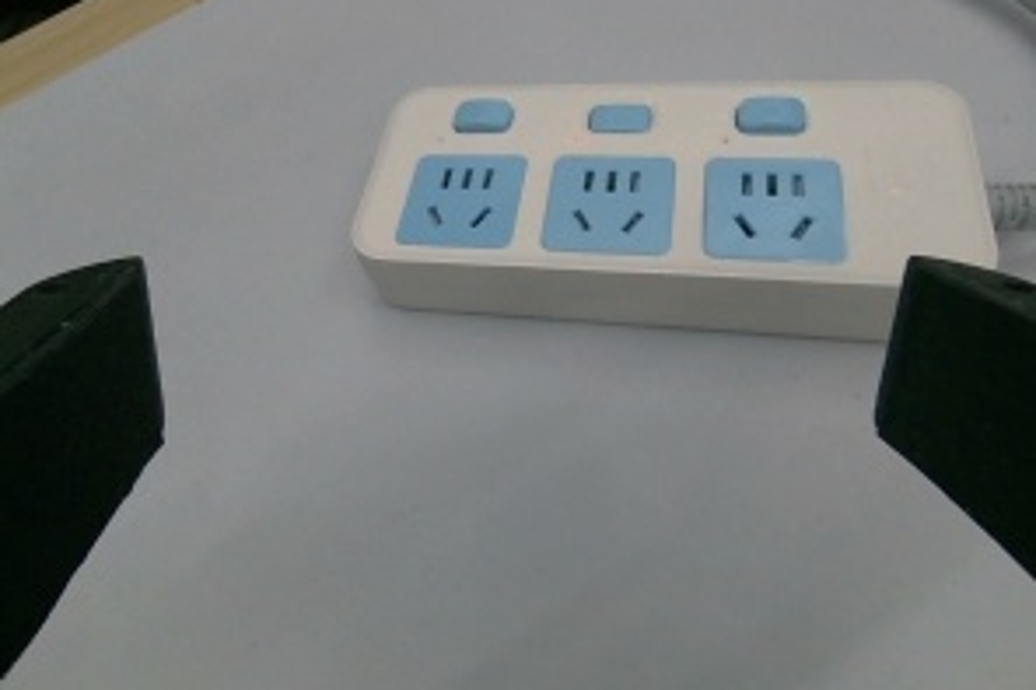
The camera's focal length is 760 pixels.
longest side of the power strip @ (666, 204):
0.17 m
